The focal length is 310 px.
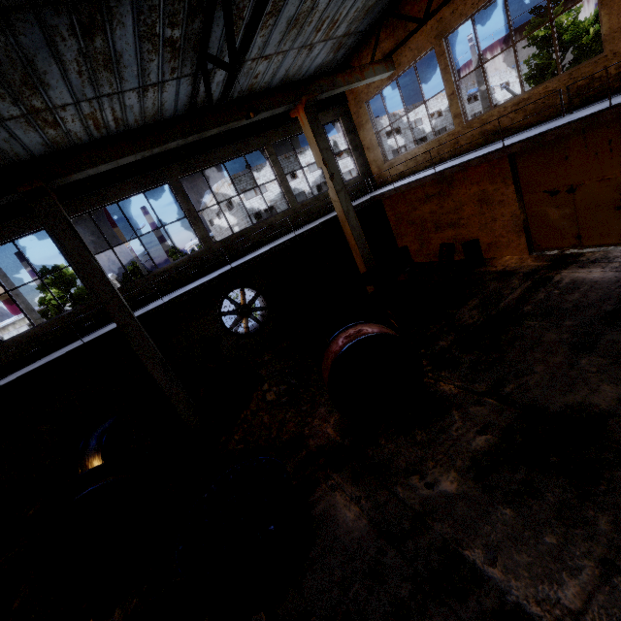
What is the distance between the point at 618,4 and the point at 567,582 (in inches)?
434

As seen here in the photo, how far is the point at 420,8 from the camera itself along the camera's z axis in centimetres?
992

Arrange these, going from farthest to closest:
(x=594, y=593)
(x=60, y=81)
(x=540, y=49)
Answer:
(x=540, y=49) → (x=60, y=81) → (x=594, y=593)

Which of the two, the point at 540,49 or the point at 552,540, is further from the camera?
the point at 540,49

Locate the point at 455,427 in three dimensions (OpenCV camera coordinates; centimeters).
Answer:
(276, 222, 591)

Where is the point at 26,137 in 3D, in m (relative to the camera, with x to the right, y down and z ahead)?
(-7.74, -4.72, 8.47)

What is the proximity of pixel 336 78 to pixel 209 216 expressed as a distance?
135 ft

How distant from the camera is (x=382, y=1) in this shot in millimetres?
10281

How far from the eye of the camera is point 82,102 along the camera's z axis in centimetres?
817

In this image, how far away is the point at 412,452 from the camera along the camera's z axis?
5809 millimetres

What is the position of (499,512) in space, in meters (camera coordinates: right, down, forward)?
(2.63, 2.82, 4.33)

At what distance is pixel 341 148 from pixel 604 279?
1478 inches

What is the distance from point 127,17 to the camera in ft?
20.9

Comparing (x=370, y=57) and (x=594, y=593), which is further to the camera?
(x=370, y=57)

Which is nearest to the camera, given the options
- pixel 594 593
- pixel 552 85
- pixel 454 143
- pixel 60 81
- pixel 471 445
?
pixel 594 593

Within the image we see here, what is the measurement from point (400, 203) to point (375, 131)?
10.9 ft

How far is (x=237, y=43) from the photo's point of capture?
8812mm

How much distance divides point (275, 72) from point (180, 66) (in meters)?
4.18

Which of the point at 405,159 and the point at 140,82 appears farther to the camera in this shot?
the point at 405,159

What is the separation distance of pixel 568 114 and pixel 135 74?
11.1 metres

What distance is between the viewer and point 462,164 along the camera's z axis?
8.93 m

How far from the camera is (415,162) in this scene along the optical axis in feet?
42.4

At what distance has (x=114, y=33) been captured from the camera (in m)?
6.58
